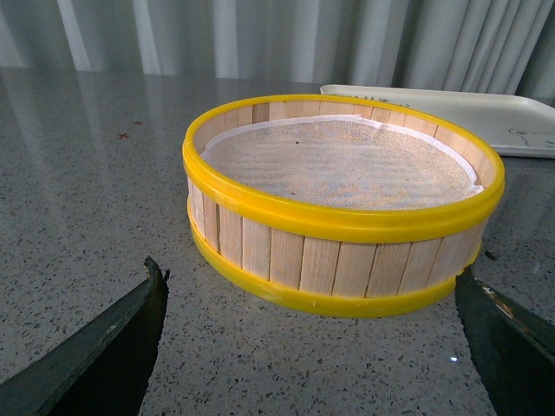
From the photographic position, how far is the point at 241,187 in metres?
0.18

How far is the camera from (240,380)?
159 mm

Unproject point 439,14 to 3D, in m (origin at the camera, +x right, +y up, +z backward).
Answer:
(0.300, 0.368, -0.634)

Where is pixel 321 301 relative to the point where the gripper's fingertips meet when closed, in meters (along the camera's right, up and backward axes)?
(0.015, -0.026, -0.086)

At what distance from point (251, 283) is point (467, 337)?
0.13 m

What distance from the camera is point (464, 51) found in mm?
661

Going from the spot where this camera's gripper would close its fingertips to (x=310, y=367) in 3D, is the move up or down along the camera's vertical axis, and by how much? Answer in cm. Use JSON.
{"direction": "down", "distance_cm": 5.3}

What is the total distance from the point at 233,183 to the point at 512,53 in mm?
739

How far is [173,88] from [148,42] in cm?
14.0

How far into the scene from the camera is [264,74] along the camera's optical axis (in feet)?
2.39

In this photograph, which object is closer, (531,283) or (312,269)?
(312,269)

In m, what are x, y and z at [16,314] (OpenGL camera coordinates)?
(-0.140, -0.054, -0.184)

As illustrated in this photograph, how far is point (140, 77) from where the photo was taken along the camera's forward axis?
0.68 m

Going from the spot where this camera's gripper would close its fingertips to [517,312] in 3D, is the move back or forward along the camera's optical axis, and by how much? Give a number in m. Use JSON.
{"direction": "back", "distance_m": 0.022}

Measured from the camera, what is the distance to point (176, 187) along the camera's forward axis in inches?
12.17

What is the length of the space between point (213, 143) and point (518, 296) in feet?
0.80

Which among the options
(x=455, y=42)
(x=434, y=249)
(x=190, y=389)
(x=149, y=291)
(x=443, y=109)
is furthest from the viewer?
(x=455, y=42)

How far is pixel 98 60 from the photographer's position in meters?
0.69

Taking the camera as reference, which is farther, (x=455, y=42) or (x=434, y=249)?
(x=455, y=42)

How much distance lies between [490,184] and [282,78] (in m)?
0.59

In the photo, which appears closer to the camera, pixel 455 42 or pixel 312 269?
pixel 312 269

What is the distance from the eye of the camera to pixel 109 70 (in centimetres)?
71.1

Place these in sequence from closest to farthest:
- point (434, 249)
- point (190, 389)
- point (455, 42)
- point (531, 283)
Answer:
1. point (190, 389)
2. point (434, 249)
3. point (531, 283)
4. point (455, 42)

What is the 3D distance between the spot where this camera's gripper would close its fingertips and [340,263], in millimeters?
76

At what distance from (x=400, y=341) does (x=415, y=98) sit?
1.897 ft

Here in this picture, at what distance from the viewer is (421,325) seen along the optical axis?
0.632 ft

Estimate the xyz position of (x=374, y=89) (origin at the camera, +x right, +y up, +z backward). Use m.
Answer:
(0.183, 0.233, -0.650)
